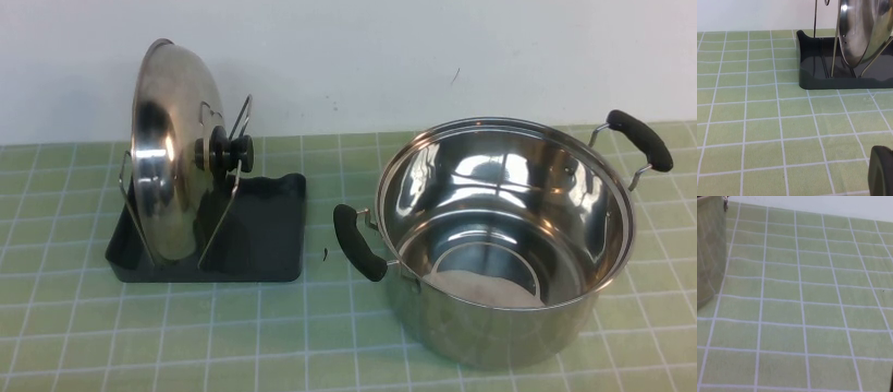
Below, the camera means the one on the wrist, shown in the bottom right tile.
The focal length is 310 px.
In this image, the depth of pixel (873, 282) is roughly 0.44 metres.
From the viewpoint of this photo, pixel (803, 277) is 0.42 metres away.
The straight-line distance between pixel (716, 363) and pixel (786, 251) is 0.22 metres.
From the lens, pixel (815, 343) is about 0.34 metres away.
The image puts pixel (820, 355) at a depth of 0.32 metres.
